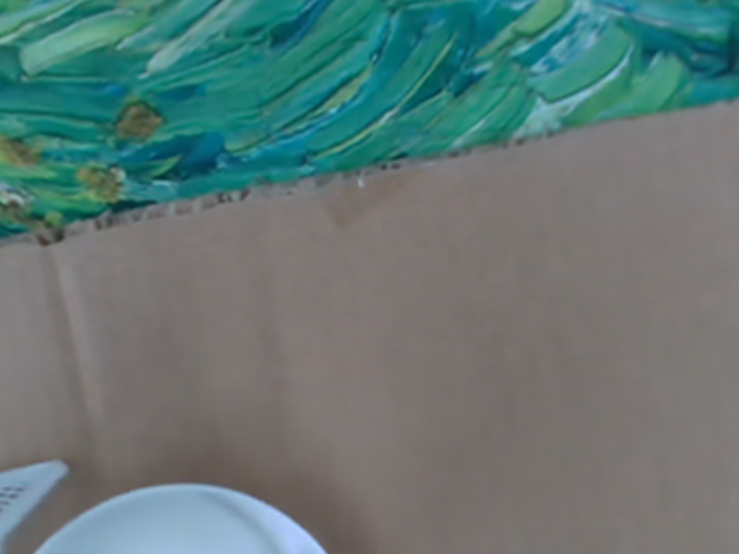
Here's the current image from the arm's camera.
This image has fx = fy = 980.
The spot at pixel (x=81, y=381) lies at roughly 287 mm from the camera.
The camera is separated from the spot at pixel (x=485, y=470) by 286 mm.
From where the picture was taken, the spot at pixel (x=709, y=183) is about 279 mm away.
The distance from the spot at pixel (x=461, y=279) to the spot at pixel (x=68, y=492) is 134 mm.
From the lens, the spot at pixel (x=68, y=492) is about 291 mm away.
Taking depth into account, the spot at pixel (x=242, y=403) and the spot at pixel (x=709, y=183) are 146 mm apart.
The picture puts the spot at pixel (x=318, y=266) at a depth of 283 mm.
